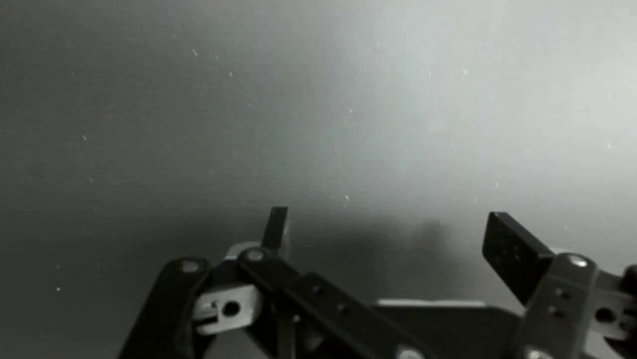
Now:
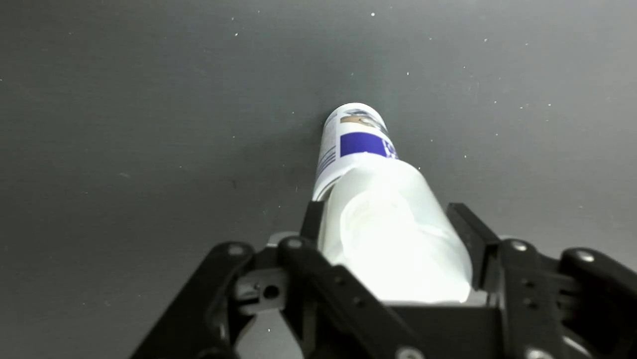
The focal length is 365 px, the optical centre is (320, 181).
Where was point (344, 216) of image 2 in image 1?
moved
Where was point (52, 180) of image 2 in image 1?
out of view
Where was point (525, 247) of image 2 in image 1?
on the gripper
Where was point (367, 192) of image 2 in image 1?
moved
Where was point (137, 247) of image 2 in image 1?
out of view
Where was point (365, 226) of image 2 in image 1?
out of view
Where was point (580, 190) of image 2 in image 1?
out of view
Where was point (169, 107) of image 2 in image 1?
out of view
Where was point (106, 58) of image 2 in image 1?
out of view
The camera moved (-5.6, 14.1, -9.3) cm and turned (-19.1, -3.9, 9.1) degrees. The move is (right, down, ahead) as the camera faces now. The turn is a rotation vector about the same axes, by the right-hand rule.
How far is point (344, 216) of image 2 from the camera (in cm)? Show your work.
Same point in image 1: it moved, so can't triangulate
Depth ~ 14.7 cm
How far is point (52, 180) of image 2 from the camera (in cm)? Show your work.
Same point in image 1: out of view, so can't triangulate
Depth ~ 39.7 cm
